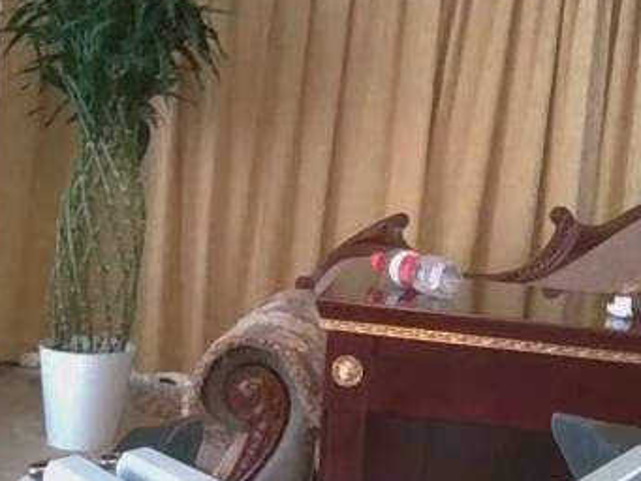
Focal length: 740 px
Looking through the camera, the point at (220, 59) is about 3.16 metres away.
The actual distance between the white scrap seen at (621, 307) and the bottle seen at (414, 273) is close to 0.31 metres.
Seen from the camera, the white scrap seen at (621, 307) lies at a depth of 1.09 metres.
Relative to the camera, the point at (164, 331) sits at a depth of 3.25 metres.
The camera is separated from the bottle seen at (414, 273) by 1.15 metres.
Comparing how far the point at (371, 346) and the point at (303, 138) are from the camera, the farther is the point at (303, 138).
